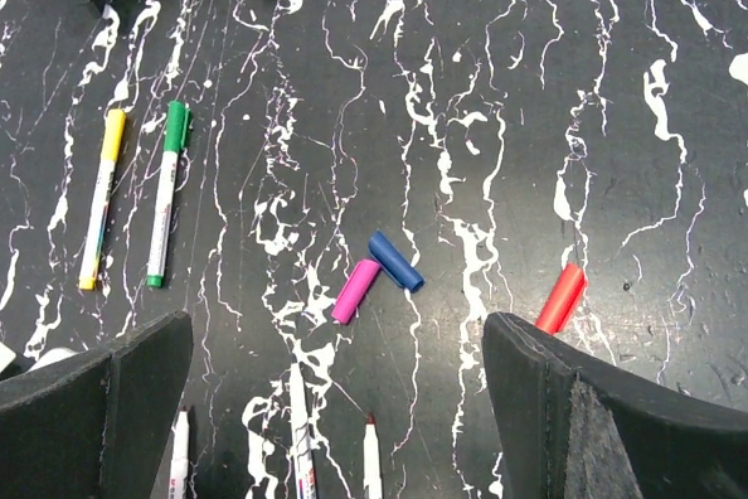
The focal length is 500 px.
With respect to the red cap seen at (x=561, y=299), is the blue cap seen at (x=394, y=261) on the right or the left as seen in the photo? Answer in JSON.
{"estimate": "left"}

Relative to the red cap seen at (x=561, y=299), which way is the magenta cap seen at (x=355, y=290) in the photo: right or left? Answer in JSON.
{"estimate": "left"}

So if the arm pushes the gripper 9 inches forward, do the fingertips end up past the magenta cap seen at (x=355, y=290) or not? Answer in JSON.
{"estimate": true}

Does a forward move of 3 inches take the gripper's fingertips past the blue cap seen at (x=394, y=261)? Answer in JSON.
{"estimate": false}

